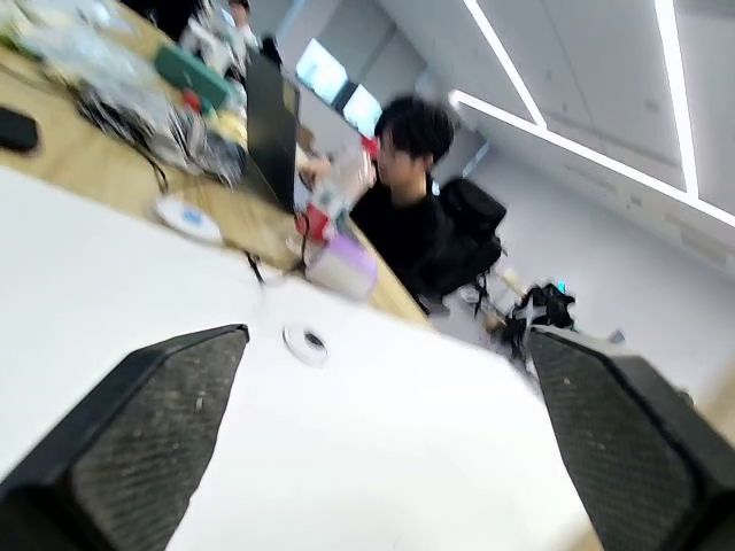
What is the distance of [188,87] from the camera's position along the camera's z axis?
33.30 inches

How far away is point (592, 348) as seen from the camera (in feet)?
0.231

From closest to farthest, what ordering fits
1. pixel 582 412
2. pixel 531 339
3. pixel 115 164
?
pixel 582 412
pixel 531 339
pixel 115 164

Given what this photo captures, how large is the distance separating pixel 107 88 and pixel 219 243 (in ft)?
1.064

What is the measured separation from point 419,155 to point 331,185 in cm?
47.8

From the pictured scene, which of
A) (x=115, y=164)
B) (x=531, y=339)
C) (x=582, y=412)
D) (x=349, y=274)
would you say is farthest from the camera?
(x=349, y=274)

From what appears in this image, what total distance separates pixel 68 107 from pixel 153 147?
3.90 inches

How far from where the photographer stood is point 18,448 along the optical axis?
163 millimetres

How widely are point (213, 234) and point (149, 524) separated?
1.386 ft

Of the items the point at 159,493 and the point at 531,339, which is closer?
the point at 159,493

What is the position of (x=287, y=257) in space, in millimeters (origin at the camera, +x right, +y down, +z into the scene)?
(-139, -68, 534)

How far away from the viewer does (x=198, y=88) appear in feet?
2.794

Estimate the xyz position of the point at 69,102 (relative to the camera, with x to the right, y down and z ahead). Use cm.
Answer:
(-40.3, -26.1, 45.0)

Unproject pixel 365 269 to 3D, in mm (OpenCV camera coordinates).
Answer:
(-20, -53, 563)

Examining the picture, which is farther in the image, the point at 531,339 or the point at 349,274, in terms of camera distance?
the point at 349,274

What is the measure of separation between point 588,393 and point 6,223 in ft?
1.209

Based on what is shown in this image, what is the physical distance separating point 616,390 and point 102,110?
65.0 centimetres

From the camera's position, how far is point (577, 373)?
7.3cm

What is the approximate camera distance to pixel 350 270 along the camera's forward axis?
55.3 centimetres

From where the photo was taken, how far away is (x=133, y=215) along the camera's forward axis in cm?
36.3

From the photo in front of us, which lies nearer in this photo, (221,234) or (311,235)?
(221,234)

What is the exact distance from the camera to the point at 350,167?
56.0cm

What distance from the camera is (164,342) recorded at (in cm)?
7.0
